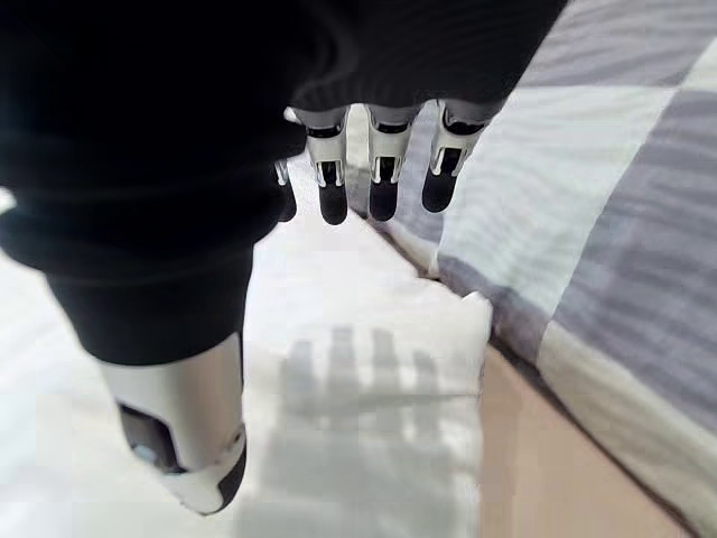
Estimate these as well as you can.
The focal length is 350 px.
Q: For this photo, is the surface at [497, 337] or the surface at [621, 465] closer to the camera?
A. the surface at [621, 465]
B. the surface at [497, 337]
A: A.
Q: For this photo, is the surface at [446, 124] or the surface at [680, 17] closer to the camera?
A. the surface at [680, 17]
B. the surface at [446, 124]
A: B.
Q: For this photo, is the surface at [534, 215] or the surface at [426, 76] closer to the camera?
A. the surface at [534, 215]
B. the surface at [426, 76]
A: B.
